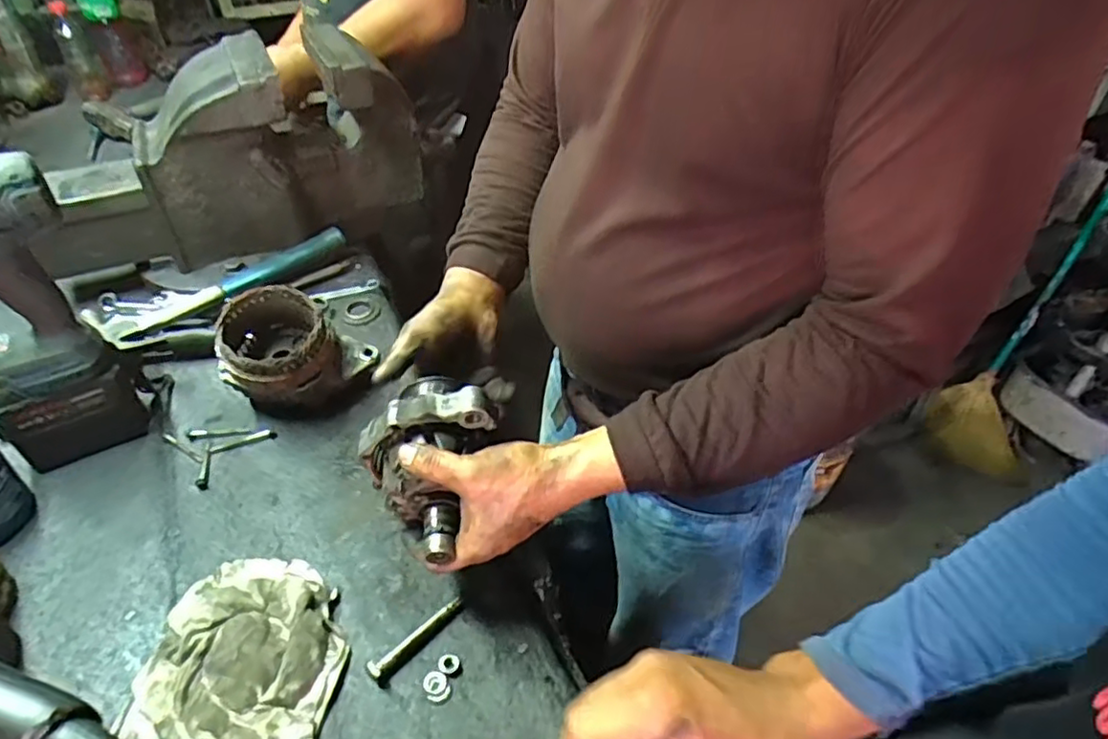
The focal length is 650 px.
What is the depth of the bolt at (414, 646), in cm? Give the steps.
Edges: (371, 680), (458, 597)
Real size ≈ 9.9 cm
Apparent size = √((458 − 371)² + (680 − 597)²) = 120 px
Depth = focal length × real size ÷ apparent size = 650 × 9.9 ÷ 120 = 53.6 cm
